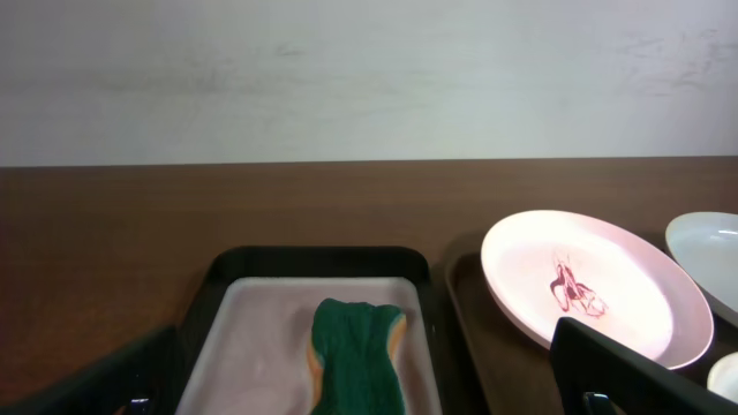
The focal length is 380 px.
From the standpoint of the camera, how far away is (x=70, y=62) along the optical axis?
516mm

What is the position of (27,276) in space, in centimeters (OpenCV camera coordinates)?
(-33.5, 6.6, 36.2)

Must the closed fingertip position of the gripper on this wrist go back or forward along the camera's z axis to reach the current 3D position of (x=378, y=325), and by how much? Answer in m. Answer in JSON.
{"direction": "forward", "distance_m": 0.182}

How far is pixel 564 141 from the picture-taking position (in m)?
0.66

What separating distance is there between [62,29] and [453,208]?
575mm

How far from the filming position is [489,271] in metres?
0.34

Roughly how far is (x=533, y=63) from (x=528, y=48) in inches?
0.99

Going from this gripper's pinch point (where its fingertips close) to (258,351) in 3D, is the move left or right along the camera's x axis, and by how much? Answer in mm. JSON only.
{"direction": "left", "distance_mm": 84}

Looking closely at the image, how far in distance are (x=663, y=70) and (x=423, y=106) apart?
0.41 m

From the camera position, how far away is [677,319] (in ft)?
1.03

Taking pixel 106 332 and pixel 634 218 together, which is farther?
pixel 634 218

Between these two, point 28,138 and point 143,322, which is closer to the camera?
point 143,322

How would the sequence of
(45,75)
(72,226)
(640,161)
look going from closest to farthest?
(72,226) → (45,75) → (640,161)

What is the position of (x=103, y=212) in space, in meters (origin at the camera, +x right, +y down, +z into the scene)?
(-0.336, 0.005, 0.468)

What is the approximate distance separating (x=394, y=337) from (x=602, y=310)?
0.19 m

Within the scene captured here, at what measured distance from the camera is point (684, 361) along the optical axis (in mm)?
271

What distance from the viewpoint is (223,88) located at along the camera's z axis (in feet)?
1.82

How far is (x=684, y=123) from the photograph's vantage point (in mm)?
668

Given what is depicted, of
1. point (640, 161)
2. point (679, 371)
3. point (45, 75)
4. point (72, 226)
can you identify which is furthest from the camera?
point (640, 161)

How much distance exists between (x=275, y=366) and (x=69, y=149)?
539 millimetres

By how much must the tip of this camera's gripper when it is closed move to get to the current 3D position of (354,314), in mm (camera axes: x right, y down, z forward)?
(-11, 46, 189)

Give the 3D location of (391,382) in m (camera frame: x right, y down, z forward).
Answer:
(0.014, 0.111, 0.239)

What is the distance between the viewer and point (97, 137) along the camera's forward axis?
57.0 cm

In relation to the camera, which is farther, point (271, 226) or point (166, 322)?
point (271, 226)

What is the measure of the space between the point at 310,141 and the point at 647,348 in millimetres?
498

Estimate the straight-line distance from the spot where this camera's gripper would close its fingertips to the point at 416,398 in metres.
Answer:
0.19

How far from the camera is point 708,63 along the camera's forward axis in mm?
617
